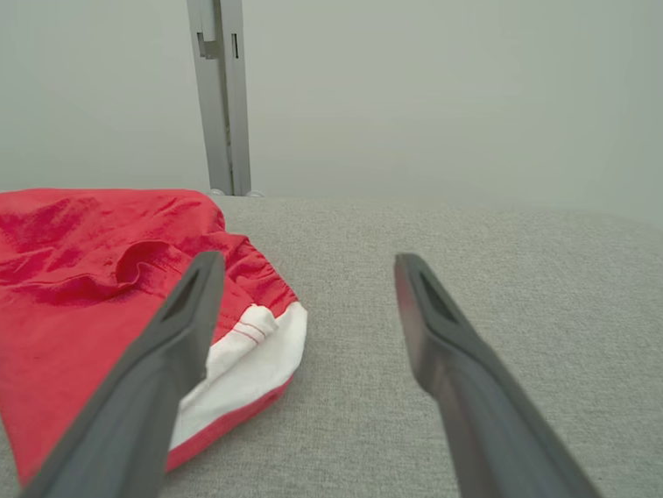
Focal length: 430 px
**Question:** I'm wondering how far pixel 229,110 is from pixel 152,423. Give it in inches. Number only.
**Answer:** 27.1

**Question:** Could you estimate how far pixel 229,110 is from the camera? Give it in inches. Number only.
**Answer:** 27.3

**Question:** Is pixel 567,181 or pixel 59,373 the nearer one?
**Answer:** pixel 59,373

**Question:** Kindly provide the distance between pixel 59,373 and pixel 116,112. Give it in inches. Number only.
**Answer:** 23.5

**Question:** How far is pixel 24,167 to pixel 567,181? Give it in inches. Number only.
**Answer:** 37.9

